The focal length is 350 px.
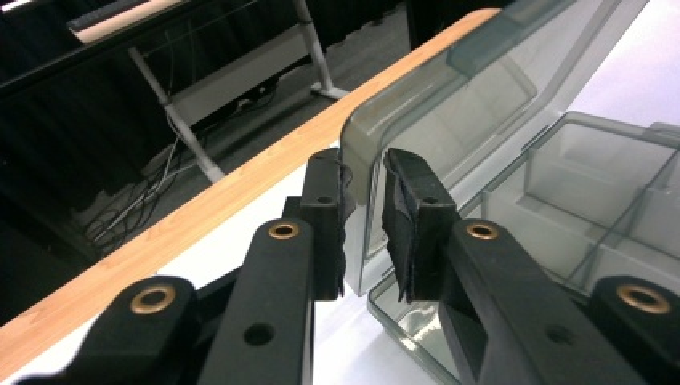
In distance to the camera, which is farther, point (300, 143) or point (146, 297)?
point (300, 143)

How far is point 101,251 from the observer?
1443 millimetres

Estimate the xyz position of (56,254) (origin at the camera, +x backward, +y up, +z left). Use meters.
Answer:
(-1.152, -0.206, 0.944)

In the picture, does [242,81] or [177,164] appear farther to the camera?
[177,164]

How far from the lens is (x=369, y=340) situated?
0.21 m

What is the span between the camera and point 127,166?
5.810ft

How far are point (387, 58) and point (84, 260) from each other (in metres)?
1.80

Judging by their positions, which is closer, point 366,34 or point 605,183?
point 605,183

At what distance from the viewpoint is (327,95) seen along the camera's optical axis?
74.15 inches

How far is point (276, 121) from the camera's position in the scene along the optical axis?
186.8cm

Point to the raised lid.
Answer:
(449, 105)

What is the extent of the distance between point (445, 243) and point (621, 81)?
1.141 ft

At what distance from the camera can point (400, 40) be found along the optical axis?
2.21m

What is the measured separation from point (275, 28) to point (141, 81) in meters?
0.69

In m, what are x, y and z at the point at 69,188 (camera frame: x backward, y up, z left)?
(-1.630, 0.020, 1.274)

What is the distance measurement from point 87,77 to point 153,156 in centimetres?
47.9

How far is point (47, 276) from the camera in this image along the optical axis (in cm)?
112.4

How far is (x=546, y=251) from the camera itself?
196 mm
